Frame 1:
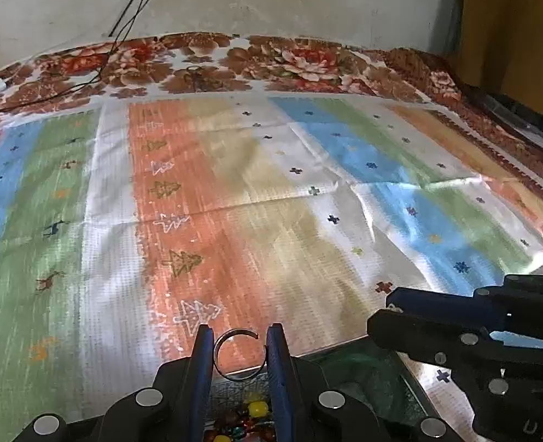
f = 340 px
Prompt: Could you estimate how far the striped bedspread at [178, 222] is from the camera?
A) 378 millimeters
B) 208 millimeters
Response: A

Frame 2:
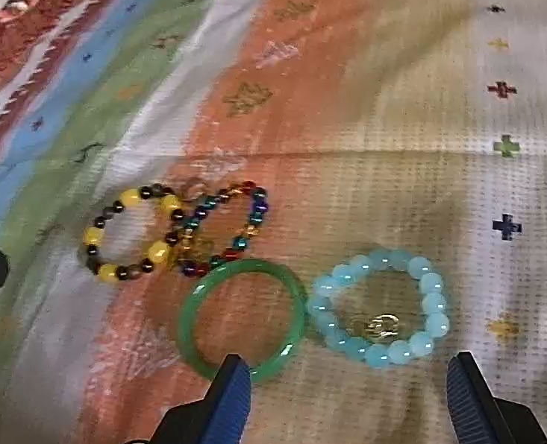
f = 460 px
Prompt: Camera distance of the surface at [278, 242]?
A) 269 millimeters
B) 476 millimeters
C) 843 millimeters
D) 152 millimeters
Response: A

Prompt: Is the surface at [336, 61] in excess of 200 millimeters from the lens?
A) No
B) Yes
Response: B

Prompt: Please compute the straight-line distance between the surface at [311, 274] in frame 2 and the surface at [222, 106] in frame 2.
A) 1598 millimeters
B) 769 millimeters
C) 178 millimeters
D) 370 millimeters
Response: C

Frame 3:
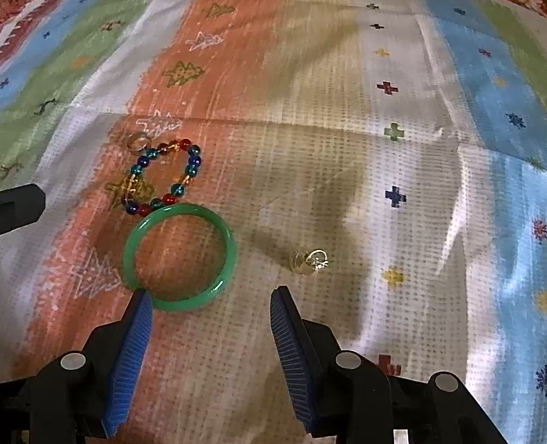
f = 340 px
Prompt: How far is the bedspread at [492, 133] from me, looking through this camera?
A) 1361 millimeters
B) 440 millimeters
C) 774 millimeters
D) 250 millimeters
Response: D

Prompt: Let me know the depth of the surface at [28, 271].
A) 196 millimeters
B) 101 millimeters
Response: A

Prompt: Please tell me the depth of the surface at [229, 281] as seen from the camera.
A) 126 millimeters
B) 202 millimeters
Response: B

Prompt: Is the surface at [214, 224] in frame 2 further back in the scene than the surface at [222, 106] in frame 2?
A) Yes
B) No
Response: B

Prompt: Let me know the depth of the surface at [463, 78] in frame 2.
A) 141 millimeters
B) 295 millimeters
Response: B

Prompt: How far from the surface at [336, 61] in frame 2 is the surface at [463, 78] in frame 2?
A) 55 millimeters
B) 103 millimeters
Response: B

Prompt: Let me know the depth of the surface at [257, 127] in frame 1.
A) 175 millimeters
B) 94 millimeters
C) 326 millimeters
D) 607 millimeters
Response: D

